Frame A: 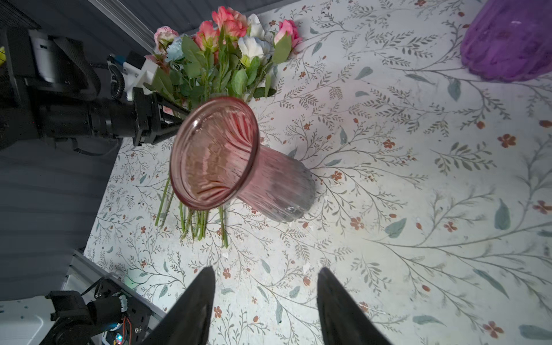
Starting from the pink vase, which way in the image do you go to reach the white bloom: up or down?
up

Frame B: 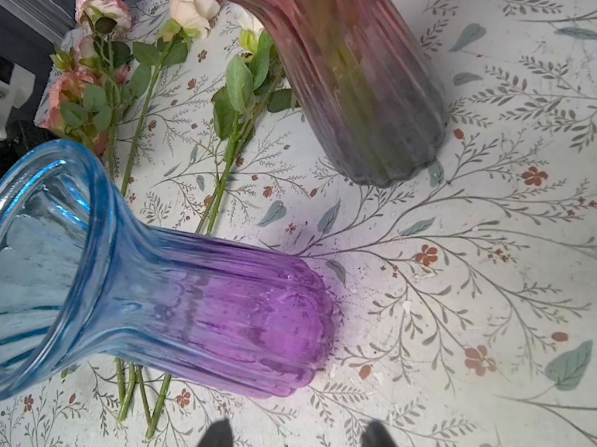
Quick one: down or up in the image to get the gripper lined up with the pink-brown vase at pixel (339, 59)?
up

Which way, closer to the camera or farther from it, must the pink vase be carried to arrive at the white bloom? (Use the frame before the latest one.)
farther

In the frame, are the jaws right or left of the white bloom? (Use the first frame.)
right

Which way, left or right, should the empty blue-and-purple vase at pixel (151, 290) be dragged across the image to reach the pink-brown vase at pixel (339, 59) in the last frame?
right

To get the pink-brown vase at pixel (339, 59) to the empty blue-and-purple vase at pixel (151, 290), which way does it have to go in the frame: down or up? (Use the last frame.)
down

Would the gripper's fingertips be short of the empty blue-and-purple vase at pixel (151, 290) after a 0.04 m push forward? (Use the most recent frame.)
yep

